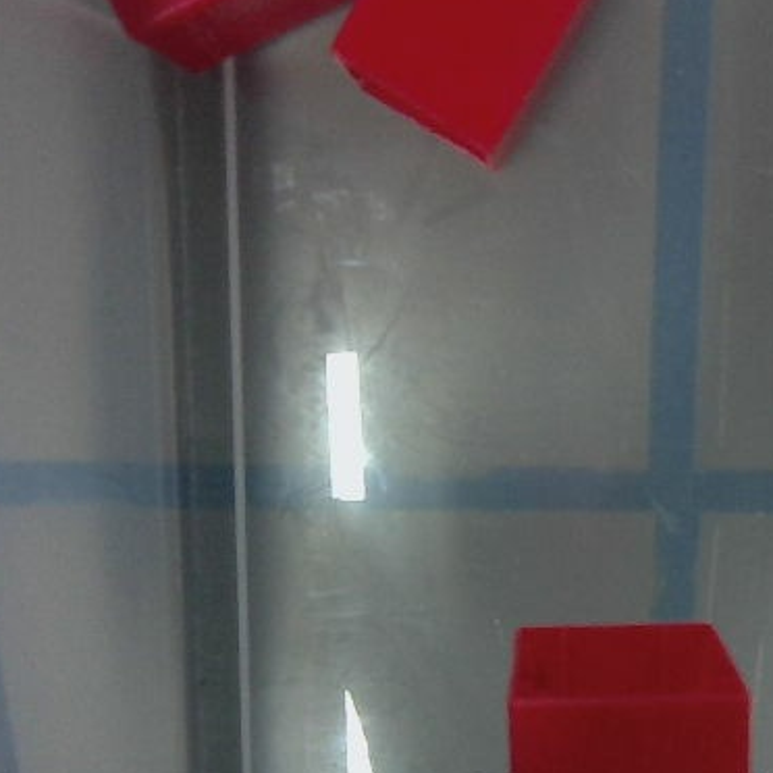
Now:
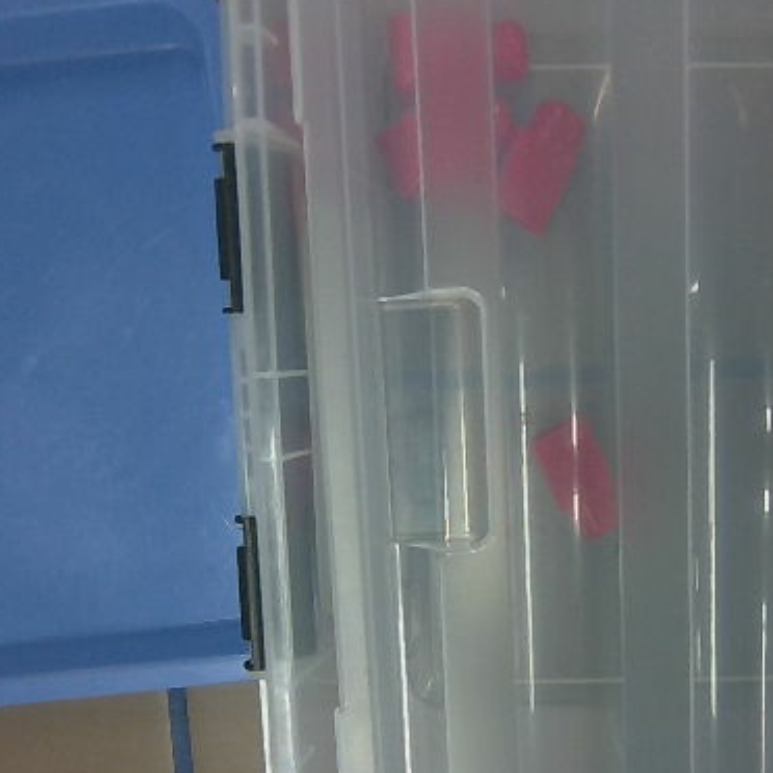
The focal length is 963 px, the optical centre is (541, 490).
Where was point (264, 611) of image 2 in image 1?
out of view
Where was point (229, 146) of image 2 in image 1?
out of view
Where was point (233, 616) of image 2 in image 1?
out of view
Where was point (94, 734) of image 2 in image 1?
out of view
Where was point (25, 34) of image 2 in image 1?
out of view
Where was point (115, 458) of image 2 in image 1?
out of view
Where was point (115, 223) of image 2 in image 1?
out of view
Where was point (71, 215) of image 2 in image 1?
out of view
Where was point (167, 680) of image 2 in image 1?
out of view
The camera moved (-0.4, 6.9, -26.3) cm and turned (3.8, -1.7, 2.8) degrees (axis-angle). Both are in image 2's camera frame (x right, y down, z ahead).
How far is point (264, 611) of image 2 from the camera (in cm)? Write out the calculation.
Match in image 1: out of view, so can't triangulate
Depth ≈ 31.3 cm
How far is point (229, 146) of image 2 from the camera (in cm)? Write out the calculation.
Match in image 1: out of view, so can't triangulate
Depth ≈ 29.4 cm
